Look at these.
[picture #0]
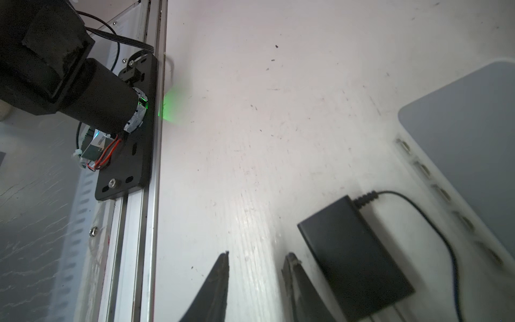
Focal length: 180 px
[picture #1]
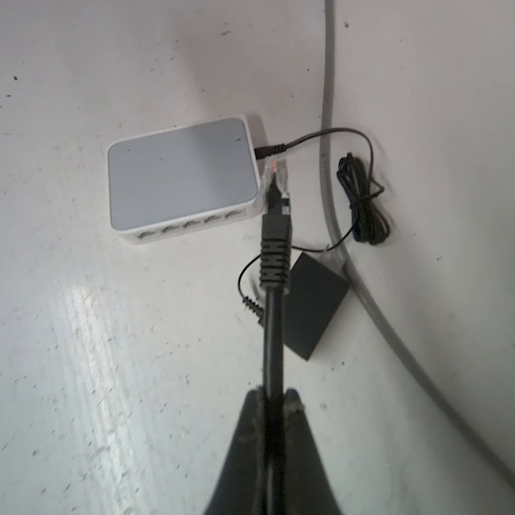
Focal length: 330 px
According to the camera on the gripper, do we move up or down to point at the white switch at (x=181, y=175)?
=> Direction: up.
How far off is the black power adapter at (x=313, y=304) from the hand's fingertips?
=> Something like 9.8 centimetres.
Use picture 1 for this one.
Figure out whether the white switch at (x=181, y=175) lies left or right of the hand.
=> left
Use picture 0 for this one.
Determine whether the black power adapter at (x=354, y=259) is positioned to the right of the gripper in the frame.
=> yes
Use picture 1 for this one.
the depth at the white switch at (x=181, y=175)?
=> Somewhere near 22.4 centimetres.
